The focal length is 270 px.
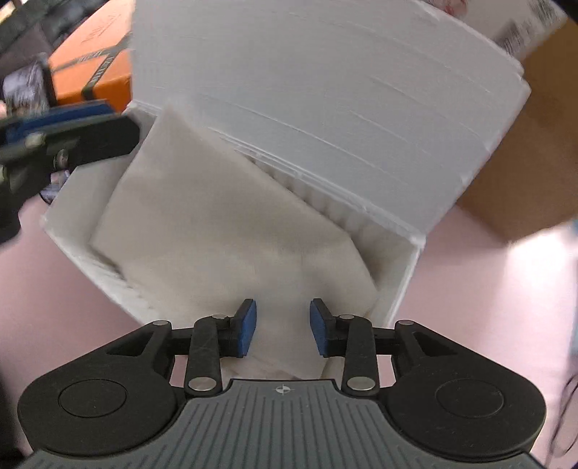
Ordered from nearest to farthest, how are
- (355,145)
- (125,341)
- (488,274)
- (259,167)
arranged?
(125,341), (355,145), (259,167), (488,274)

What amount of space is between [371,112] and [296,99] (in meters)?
0.040

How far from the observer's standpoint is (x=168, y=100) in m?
0.156

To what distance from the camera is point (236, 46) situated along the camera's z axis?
4.50 inches

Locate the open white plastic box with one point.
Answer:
(405,274)

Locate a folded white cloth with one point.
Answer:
[231,231]

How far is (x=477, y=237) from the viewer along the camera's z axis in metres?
0.264

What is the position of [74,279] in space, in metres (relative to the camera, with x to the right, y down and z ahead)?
(-0.237, 0.043, 0.241)

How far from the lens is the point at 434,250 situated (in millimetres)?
266

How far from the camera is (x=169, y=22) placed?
11.3cm

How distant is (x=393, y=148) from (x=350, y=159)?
0.080 feet

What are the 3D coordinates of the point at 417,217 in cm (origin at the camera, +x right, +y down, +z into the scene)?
(7.8, -1.4, 14.1)

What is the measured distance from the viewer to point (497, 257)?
0.870ft

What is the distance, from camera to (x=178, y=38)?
0.392ft

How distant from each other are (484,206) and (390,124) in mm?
185

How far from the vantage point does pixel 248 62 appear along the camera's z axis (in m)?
0.120

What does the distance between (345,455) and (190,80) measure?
0.610 ft

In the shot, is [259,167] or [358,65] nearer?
[358,65]

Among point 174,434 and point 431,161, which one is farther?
point 431,161
